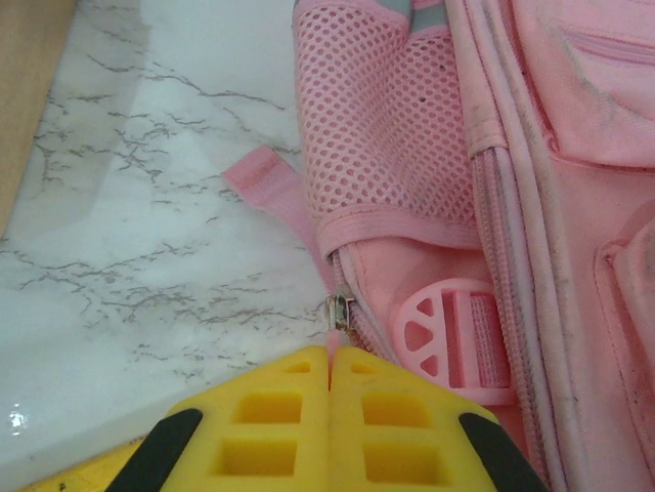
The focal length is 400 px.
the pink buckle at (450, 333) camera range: 4.1 inches
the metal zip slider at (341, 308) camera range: 4.1 inches
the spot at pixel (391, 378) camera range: 2.9 inches
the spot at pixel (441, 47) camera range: 5.1 inches
